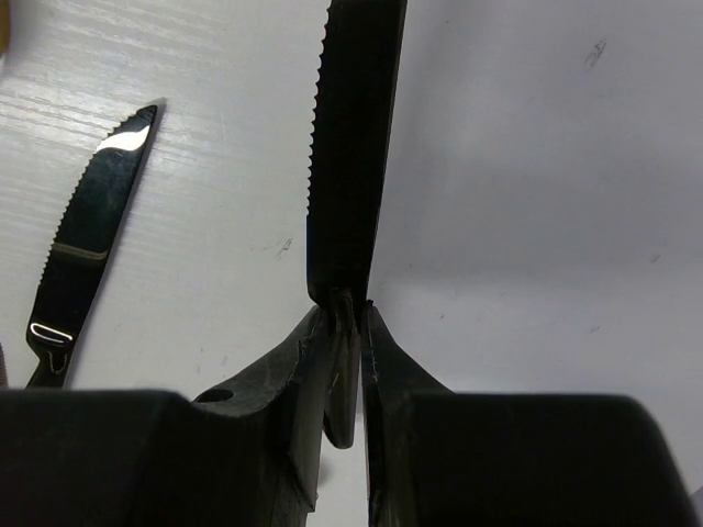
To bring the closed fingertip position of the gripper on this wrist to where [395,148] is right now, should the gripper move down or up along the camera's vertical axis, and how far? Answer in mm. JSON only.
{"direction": "up", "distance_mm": 55}

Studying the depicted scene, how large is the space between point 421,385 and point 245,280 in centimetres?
10.6

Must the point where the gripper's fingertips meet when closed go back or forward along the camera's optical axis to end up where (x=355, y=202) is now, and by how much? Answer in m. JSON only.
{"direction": "back", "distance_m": 0.037}

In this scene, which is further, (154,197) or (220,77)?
(154,197)

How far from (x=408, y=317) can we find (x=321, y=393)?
0.073m

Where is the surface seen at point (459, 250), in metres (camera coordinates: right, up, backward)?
(0.038, 0.004, -0.164)

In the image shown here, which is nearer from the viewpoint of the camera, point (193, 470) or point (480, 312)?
point (193, 470)

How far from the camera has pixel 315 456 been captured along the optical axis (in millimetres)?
108

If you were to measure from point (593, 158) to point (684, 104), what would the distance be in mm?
30

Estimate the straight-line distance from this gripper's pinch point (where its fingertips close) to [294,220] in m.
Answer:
0.038

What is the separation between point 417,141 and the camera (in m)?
0.139

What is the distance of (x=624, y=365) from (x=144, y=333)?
0.219m

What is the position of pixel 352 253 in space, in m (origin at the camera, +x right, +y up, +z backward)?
(-0.002, 0.002, -0.124)

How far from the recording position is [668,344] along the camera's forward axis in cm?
19.7

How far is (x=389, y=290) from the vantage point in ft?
0.568

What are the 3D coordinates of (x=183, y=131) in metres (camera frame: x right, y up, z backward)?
(-0.055, 0.041, -0.134)

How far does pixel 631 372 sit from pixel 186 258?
21.0 cm

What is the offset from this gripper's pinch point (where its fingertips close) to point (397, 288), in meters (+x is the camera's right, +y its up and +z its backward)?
(0.020, 0.008, -0.023)

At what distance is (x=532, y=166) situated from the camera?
0.146m

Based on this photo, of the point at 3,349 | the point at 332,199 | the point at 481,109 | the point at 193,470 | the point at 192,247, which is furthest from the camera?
the point at 3,349

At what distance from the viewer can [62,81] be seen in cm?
12.4

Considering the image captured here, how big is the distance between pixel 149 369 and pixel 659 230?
21.9 centimetres

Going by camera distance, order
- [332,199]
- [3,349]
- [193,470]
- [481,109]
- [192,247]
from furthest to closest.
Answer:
[3,349] > [192,247] > [481,109] > [332,199] > [193,470]

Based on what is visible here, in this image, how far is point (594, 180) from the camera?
0.492 feet

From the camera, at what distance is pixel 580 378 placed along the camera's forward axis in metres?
0.208

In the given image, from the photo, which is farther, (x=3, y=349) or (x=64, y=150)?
(x=3, y=349)

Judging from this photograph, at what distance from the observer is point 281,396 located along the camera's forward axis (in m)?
0.072
